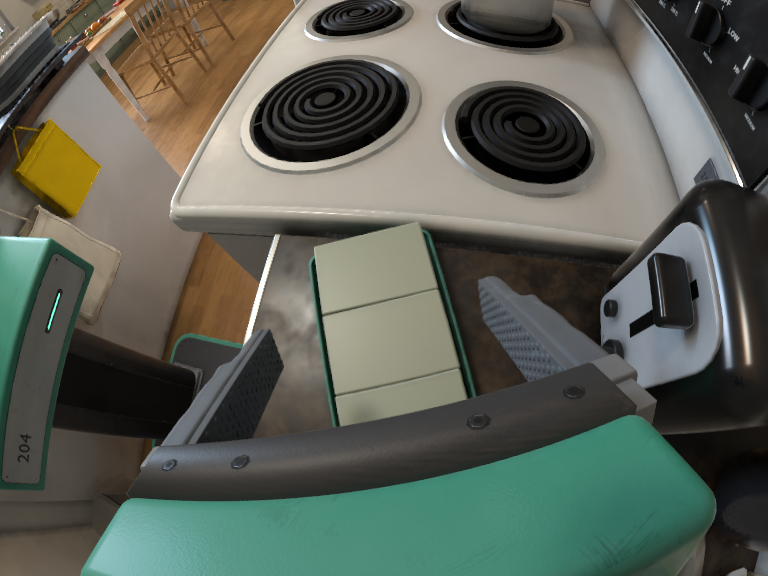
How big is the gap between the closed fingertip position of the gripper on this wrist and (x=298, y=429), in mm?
156

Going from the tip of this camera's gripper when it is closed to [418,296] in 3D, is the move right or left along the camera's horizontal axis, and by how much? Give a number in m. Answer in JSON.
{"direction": "right", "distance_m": 0.030}

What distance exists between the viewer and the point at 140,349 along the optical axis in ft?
3.873

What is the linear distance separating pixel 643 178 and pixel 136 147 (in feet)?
4.750

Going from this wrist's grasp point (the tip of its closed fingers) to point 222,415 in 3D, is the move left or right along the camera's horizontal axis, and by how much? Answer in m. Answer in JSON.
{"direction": "left", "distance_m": 0.054}

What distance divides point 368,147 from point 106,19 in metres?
2.882

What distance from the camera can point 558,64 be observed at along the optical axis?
40.6cm

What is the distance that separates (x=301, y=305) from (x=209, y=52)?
3.124 m

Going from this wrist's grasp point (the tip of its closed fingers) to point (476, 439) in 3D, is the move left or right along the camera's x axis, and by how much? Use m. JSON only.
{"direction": "right", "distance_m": 0.020}

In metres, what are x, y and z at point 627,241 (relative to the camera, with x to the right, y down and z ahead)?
(0.235, -0.045, 0.290)

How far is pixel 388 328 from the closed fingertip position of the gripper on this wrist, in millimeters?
86

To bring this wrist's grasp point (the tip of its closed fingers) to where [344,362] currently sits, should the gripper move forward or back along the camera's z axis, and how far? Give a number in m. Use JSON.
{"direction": "forward", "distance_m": 0.079}

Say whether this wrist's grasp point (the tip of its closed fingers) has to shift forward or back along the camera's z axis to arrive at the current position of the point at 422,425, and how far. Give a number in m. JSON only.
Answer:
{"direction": "back", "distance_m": 0.117}

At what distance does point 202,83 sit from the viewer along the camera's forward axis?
209.0cm

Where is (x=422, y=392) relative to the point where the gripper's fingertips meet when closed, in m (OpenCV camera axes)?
(0.031, 0.055, 0.063)

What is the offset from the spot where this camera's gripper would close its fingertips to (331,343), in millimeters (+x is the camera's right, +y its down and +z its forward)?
(-36, 23, 86)

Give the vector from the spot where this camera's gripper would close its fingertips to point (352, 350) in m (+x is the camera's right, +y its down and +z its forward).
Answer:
(-0.020, 0.027, 0.081)

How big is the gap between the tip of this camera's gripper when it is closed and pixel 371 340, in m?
0.085

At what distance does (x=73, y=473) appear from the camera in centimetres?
79.3

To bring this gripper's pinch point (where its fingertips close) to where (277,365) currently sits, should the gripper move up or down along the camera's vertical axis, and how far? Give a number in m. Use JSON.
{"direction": "down", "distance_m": 0.021}
